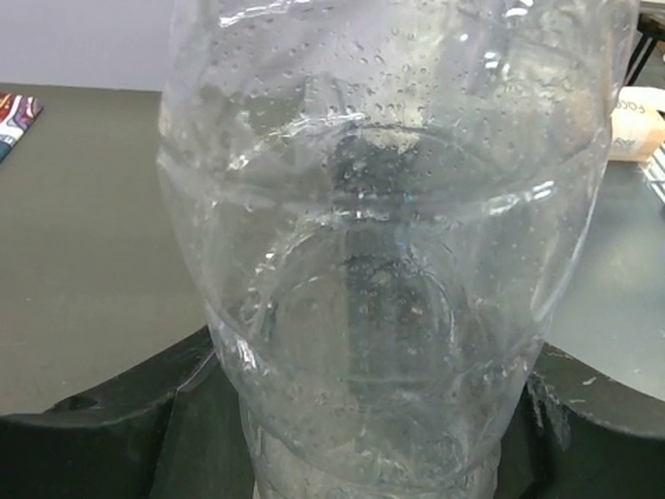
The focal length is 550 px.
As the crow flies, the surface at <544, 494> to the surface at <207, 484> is fifty-three millimetres.
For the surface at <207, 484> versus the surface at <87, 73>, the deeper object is the surface at <87, 73>.
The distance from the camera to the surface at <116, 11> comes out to seven hundred fourteen millimetres.
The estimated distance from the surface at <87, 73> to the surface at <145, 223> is two hundred ninety-nine millimetres.
